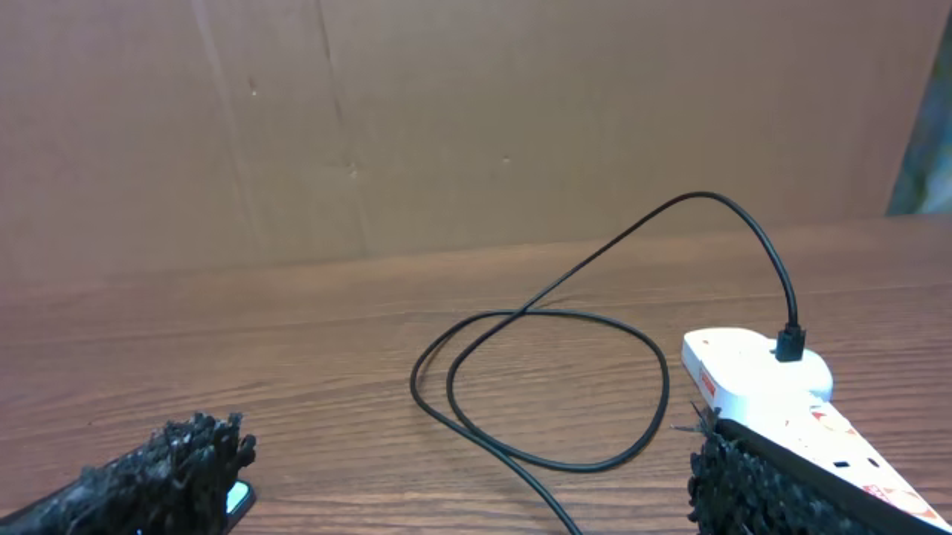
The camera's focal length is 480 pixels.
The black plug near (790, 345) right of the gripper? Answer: yes
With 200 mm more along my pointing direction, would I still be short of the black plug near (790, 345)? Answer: no
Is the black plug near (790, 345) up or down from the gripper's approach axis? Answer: down
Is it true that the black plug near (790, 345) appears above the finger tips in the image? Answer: yes
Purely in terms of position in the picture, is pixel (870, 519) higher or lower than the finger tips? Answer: lower
